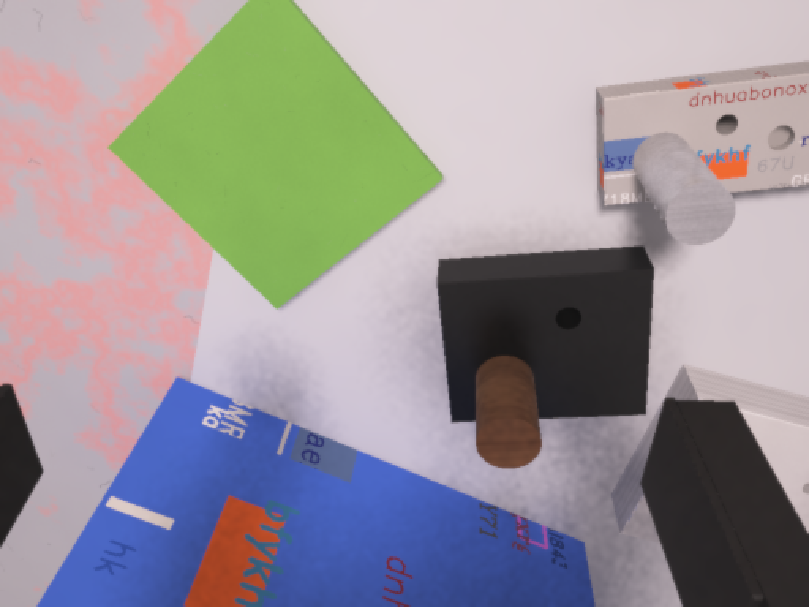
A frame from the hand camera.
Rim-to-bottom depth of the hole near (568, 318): 1.2 cm
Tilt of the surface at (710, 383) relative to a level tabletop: 90 deg
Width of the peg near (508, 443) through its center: 2.1 cm
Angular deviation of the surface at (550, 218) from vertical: 90 deg
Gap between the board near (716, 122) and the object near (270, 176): 5.2 cm
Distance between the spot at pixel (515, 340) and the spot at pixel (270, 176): 10.4 cm
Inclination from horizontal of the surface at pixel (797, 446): 0 deg
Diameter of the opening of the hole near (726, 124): 0.6 cm
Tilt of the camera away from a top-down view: 30 deg
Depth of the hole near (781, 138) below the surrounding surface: 0.4 cm
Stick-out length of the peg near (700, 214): 4.4 cm
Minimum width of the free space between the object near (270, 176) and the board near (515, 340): 2.4 cm
